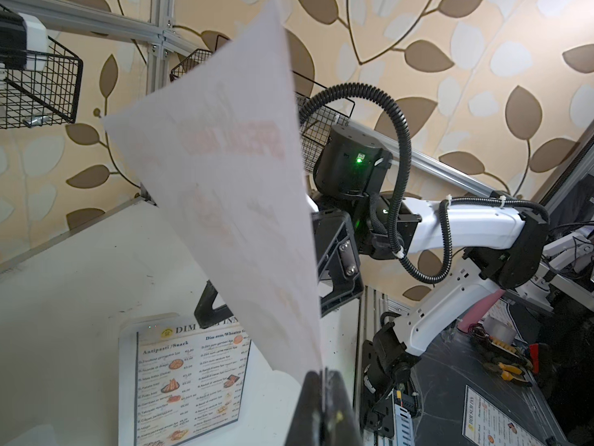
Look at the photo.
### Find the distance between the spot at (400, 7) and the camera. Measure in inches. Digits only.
22.4

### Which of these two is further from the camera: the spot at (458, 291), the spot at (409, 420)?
spot at (409, 420)

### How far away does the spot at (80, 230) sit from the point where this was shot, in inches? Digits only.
27.7

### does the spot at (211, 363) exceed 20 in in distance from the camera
No.

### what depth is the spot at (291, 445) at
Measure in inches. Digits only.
2.4

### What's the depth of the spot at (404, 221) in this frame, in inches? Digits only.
12.6

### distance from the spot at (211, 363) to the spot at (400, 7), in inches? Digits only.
28.4

